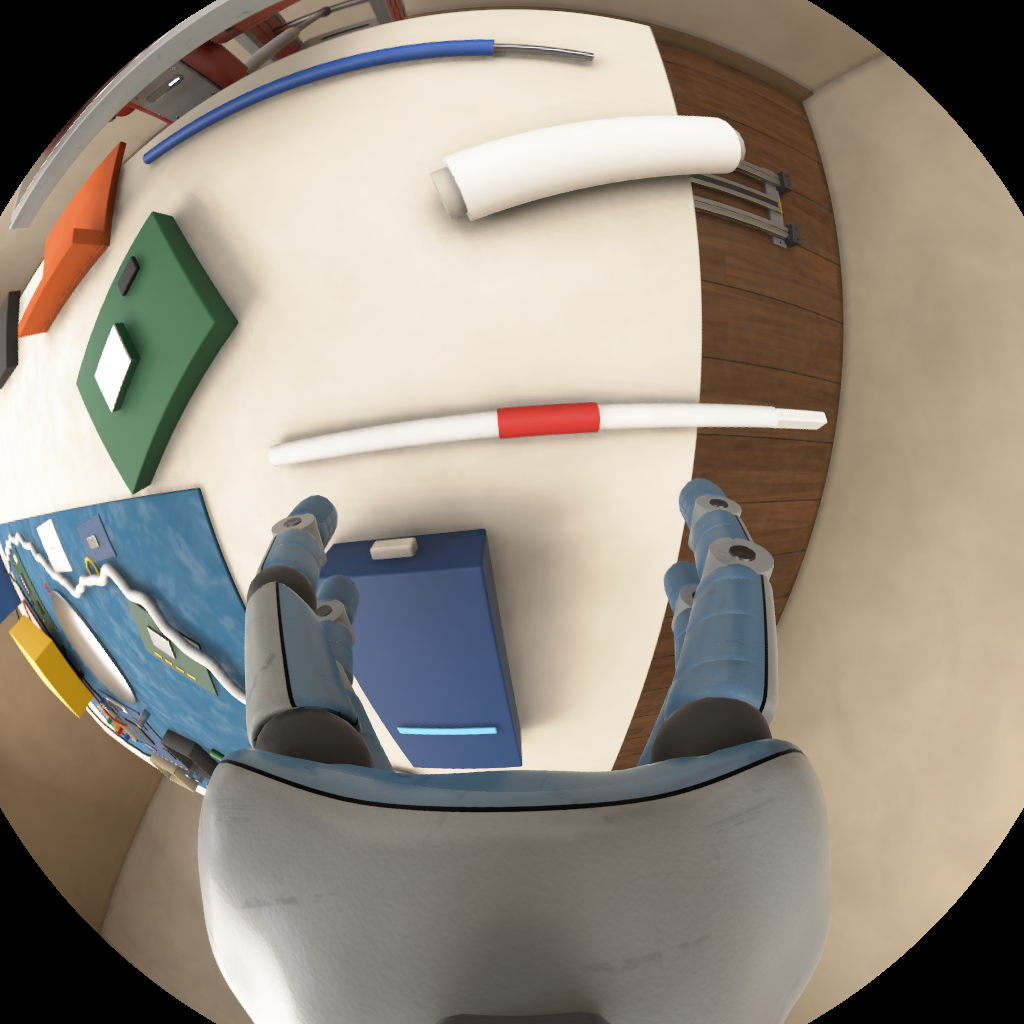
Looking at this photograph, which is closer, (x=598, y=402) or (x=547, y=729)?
(x=598, y=402)

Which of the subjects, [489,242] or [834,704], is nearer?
[489,242]

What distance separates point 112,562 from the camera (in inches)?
9.99

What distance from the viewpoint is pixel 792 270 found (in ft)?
2.410

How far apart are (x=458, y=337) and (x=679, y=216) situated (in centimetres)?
17.2

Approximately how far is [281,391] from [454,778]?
0.254 meters

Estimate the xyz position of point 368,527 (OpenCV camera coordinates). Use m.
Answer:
(-0.104, 0.011, 0.245)

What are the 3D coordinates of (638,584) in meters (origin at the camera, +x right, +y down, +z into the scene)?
(0.102, 0.058, 0.271)

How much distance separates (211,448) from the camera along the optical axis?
0.213 metres

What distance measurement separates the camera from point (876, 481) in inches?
30.53

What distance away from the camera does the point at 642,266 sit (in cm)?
17.6

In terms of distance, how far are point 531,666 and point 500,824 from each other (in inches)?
12.03

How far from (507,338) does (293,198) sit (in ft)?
0.630

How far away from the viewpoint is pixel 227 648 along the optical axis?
0.299 m

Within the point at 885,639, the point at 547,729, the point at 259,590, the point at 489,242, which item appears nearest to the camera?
the point at 259,590

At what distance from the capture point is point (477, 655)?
23.1 cm

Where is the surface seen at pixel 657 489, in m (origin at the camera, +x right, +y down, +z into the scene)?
(0.103, -0.016, 0.238)

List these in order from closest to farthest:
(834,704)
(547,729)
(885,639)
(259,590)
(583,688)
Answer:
(259,590), (583,688), (547,729), (885,639), (834,704)

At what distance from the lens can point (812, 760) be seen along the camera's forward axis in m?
0.890

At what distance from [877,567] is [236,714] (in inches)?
69.19

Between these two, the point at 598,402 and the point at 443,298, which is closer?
the point at 443,298

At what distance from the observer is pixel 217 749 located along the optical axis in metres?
0.444

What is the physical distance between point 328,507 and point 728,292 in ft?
3.902
